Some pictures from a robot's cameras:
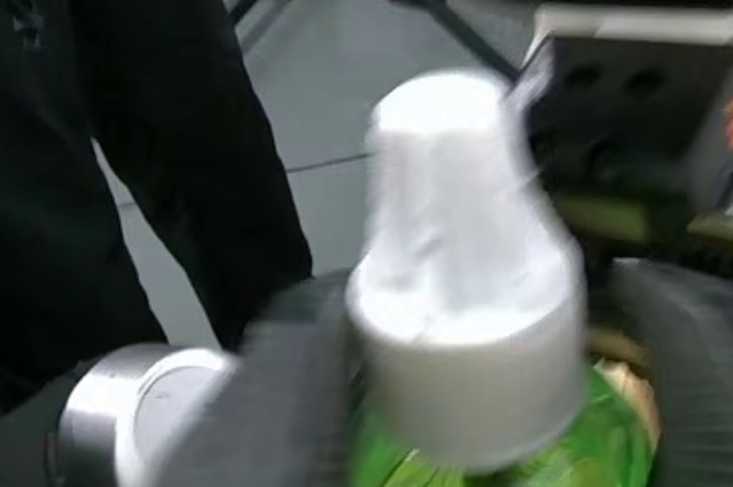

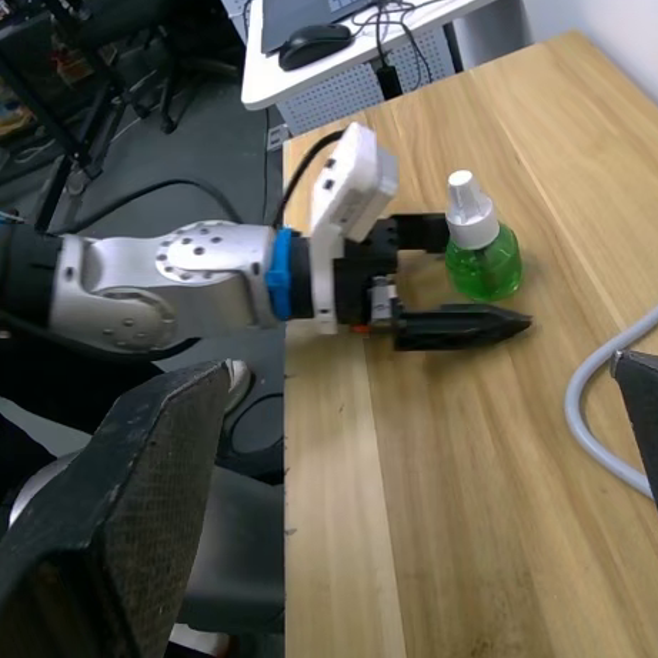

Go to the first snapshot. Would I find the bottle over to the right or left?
right

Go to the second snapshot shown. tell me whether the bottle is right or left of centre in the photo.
right

